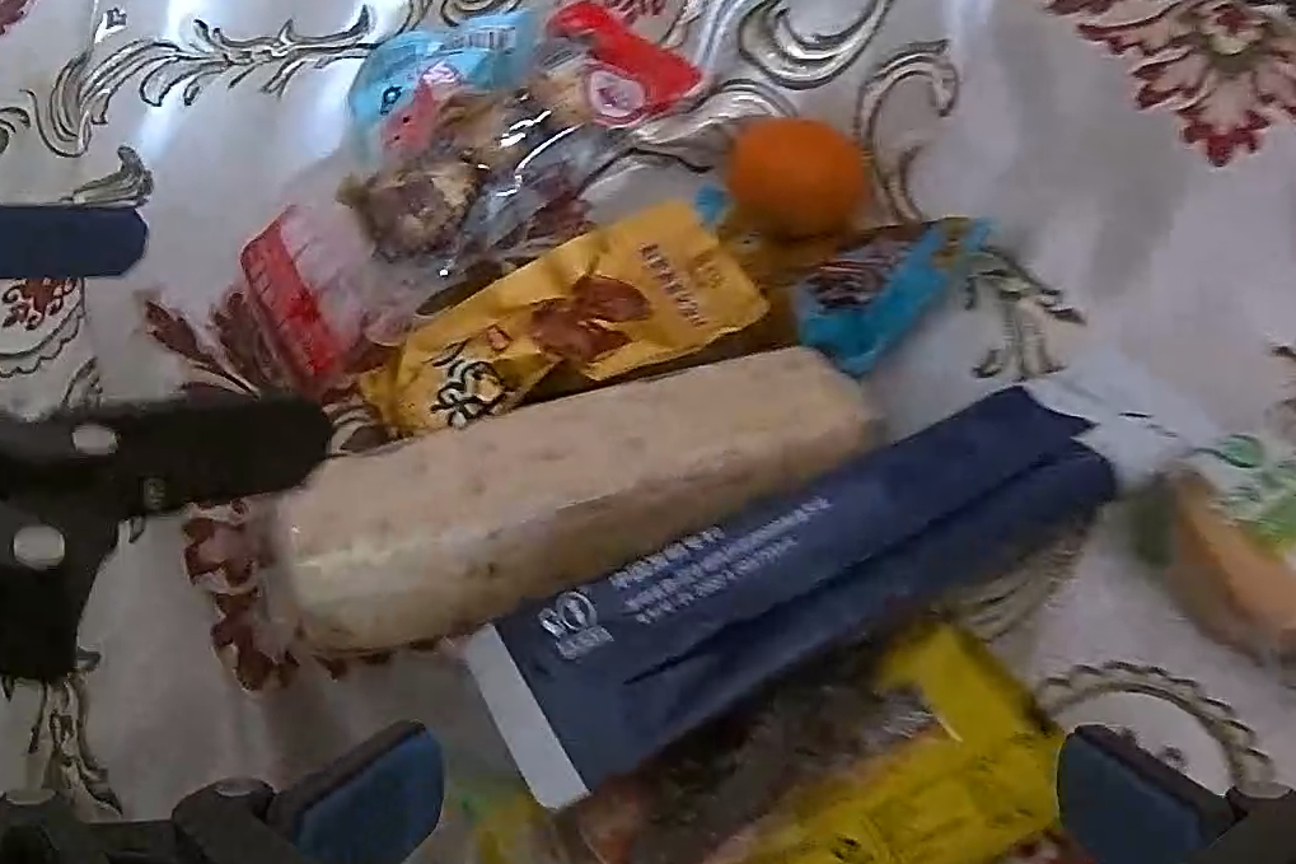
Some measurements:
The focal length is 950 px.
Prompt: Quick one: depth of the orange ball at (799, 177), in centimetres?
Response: 24.9 centimetres.

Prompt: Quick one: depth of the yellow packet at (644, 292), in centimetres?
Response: 24.5 centimetres.

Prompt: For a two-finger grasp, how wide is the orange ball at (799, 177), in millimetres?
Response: 39 millimetres.

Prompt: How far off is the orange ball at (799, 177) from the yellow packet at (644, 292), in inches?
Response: 2.1 inches.

